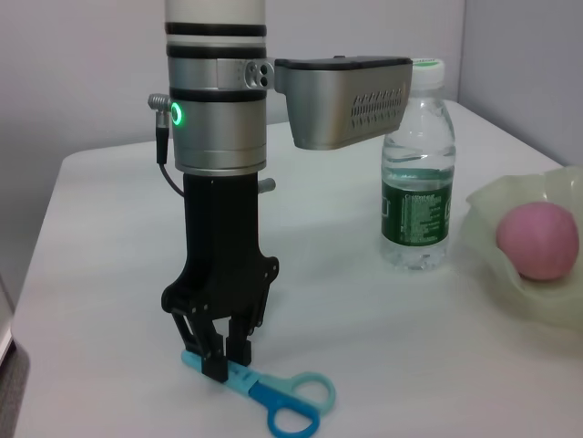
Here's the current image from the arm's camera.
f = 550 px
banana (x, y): Not in this picture
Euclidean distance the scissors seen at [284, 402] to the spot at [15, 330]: 0.243 meters
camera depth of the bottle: 0.453 meters
